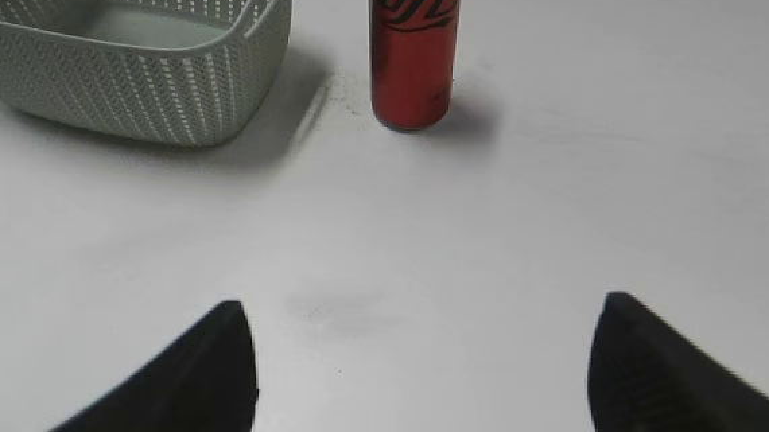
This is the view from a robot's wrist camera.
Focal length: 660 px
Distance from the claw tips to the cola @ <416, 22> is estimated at 29.0 centimeters.
